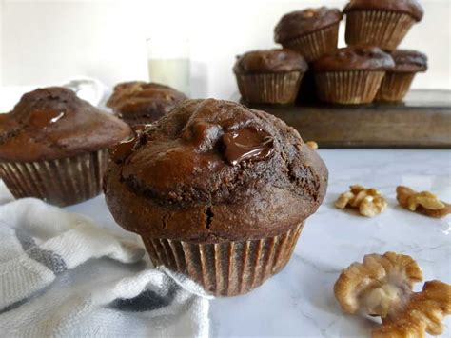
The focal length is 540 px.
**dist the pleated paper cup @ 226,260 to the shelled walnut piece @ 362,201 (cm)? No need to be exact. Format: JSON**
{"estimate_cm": 10}

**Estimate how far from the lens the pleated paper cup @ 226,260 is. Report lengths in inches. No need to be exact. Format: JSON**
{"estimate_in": 8}

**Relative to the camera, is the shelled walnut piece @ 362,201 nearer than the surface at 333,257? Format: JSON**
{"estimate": false}

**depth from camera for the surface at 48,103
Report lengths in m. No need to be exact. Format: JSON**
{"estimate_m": 0.28}

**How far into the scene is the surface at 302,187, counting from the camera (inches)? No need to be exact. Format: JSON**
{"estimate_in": 8}

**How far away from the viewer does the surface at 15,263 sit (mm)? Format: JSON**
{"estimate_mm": 220}

